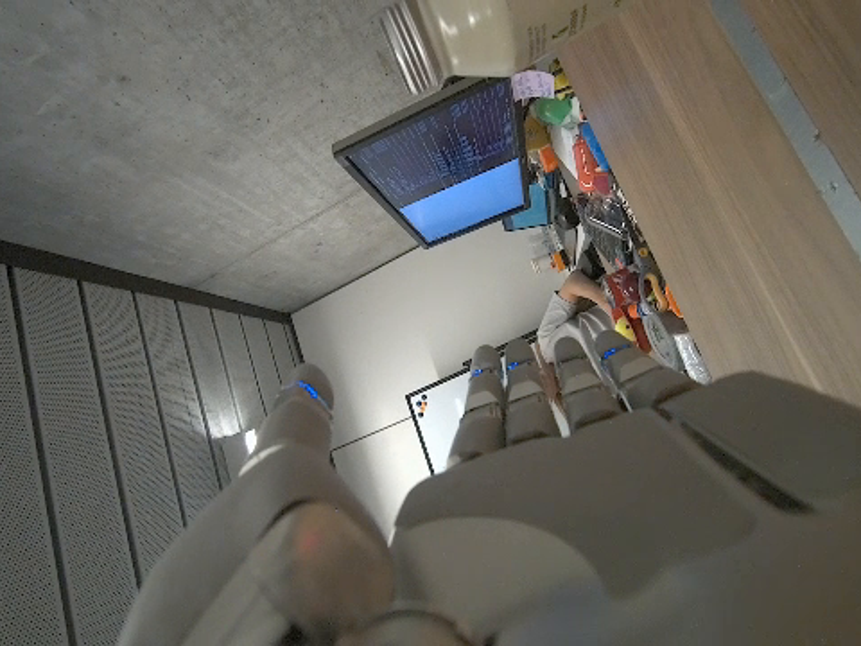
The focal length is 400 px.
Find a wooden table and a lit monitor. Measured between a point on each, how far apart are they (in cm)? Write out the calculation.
Wooden table: at (757, 173), depth ≈ 25.5 cm
Lit monitor: at (434, 153), depth ≈ 87.8 cm
Gap in the image plane ≈ 34.5 cm
Depth gap = 87.8 - 25.5 = 62.3 cm
Straight-line distance = √(gap in the image plane² + depth gap²) = √(34.5² + 62.3²) = 71.2 cm
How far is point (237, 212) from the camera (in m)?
1.593
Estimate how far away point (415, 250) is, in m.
2.446
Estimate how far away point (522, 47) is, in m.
0.181
